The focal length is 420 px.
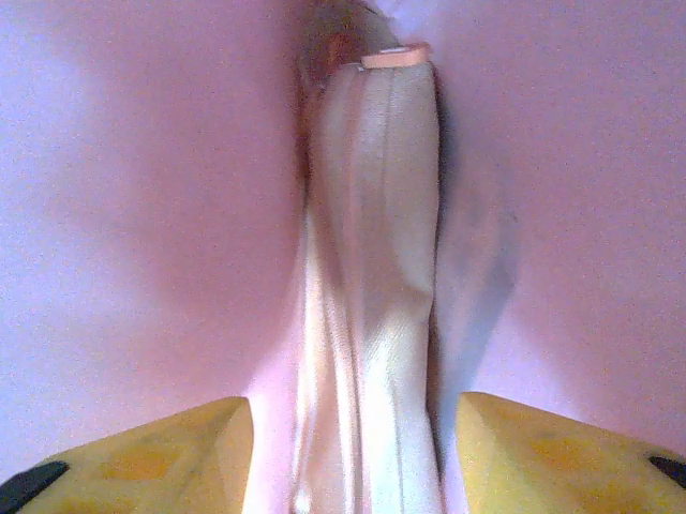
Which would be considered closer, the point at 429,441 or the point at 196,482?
the point at 196,482

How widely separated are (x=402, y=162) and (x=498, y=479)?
87 millimetres

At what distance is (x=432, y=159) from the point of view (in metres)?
0.128

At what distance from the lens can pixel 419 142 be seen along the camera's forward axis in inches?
4.97

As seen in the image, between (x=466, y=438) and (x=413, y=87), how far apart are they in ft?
0.318

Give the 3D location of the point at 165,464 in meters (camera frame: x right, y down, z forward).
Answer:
(-0.029, 0.033, 0.068)

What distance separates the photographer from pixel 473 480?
8.3 centimetres

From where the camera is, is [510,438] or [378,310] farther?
[378,310]

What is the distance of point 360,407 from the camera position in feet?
0.437

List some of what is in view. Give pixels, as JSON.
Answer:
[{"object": "pale peach pouch", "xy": [375, 215]}]

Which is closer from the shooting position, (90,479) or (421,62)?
(90,479)

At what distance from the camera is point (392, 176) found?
0.416ft

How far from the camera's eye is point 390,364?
131 mm

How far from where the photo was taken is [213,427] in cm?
7.5

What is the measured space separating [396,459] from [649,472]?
3.37 inches

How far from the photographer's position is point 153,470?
0.227 feet

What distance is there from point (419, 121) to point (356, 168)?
0.023m

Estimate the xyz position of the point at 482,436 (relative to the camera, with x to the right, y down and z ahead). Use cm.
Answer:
(2.5, 3.1, 7.6)
